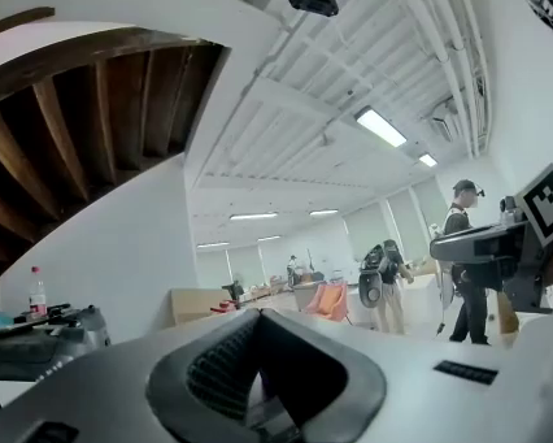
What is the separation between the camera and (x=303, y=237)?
5658mm

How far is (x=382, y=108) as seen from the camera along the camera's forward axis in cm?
201.2

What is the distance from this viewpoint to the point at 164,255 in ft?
5.161

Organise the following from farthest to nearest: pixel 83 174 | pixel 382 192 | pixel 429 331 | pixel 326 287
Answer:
1. pixel 382 192
2. pixel 326 287
3. pixel 429 331
4. pixel 83 174

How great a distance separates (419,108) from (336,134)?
1468 mm

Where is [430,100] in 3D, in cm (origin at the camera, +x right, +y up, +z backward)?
(210.9, 159.3, -203.9)

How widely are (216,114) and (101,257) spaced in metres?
1.482

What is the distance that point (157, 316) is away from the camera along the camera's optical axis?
1395 mm

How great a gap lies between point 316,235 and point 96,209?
5169mm

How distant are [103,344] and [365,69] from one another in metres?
2.950

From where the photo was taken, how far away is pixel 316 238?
5660mm

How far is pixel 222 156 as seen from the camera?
238.1 centimetres

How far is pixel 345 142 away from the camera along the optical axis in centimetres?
274.6

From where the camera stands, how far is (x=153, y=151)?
5.178 ft

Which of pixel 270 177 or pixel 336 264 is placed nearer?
pixel 270 177

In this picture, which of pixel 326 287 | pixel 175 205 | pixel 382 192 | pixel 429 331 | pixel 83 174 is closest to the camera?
pixel 83 174

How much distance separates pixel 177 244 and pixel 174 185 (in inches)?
23.97

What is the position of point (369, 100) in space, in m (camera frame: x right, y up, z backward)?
(1.025, 1.292, -1.828)

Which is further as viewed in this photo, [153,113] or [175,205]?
[175,205]

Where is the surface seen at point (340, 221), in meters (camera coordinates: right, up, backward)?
(1.953, -0.007, -5.860)

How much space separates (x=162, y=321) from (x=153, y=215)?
948 millimetres

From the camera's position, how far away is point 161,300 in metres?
1.456

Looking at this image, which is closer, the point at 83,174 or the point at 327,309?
the point at 83,174
